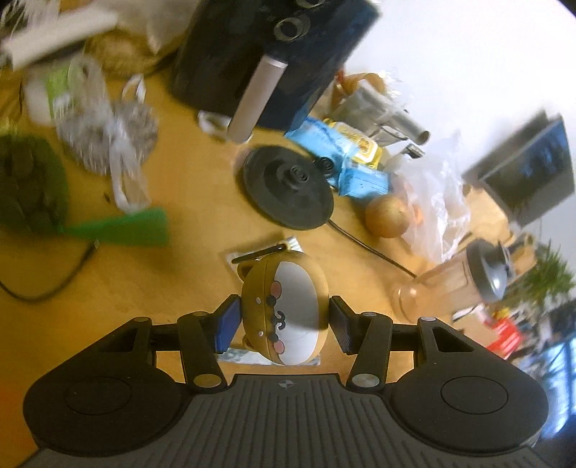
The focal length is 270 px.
Roughly how far is the point at <415, 219> from the point at <223, 330> in the actual scene?
The distance is about 0.455 meters.
Roughly how far is the point at <264, 366> from the point at <124, 207> in the actual scene?
The distance is about 0.222 meters.
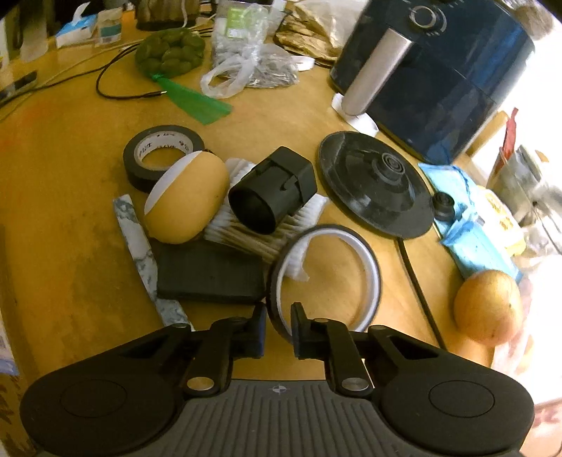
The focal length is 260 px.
Roughly how far is the point at <99, 230> from the point at <321, 352> in the actual scene?
The distance is about 0.180 meters.
Roughly how far is the point at <368, 350> from the point at <415, 418> in the actual scene?
The distance is about 0.041 meters.
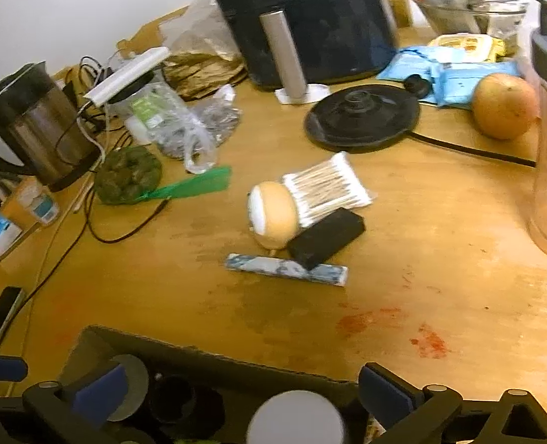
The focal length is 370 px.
Roughly how far is the point at <49, 45> from the point at <19, 274> in the actual scene?
The distance is about 0.991 meters.
Roughly how far is the point at <265, 353> from the point at <449, 199> in the actual scene?
The distance is about 0.221 meters.
